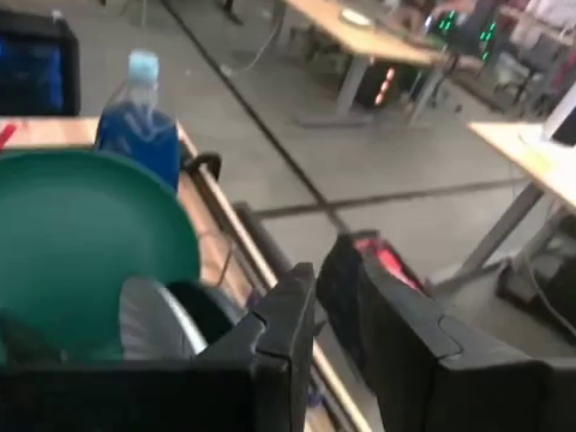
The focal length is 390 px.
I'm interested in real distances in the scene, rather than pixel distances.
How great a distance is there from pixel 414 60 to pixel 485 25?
3.202 feet

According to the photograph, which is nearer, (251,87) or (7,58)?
(7,58)

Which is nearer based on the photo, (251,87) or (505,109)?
(251,87)

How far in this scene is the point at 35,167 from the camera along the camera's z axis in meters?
0.334

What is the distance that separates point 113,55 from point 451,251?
2.736 m

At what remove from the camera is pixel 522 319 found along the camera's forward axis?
1943 millimetres

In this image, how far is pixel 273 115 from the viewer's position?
2913 mm

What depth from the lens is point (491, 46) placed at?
10.568ft

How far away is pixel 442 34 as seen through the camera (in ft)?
10.029

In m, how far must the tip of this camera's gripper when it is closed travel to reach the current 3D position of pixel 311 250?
1.821

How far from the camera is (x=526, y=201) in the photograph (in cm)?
174.8

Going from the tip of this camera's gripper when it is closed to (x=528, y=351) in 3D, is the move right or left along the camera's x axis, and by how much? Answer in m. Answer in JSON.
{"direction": "right", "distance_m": 1.127}

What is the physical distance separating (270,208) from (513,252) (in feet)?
4.763

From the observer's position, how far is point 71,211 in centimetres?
36.8

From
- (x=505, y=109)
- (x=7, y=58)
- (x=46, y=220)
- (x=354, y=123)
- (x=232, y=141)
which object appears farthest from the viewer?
(x=505, y=109)

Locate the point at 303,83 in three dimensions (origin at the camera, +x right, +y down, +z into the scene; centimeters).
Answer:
(14.1, -120.6, 354.5)

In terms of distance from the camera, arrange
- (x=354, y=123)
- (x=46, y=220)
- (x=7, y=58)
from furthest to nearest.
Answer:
(x=354, y=123) > (x=7, y=58) > (x=46, y=220)

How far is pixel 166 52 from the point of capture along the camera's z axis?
3255 mm

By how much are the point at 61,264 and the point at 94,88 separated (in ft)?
8.275

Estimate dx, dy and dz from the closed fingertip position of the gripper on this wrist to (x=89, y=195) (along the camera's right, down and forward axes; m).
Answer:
(-0.200, -0.037, 0.263)

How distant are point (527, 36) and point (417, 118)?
2122 mm

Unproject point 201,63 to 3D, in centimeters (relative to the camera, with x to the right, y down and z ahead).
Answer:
(-71.5, -126.8, 327.2)

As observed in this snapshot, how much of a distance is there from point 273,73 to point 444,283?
2.440 m

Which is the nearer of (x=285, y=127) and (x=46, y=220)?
(x=46, y=220)

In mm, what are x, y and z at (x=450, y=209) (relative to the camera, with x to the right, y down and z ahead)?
(1101, -46, 2583)

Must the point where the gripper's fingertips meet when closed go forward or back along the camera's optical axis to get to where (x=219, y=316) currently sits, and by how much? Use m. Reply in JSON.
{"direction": "forward", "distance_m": 0.190}

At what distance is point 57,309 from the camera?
0.378 metres
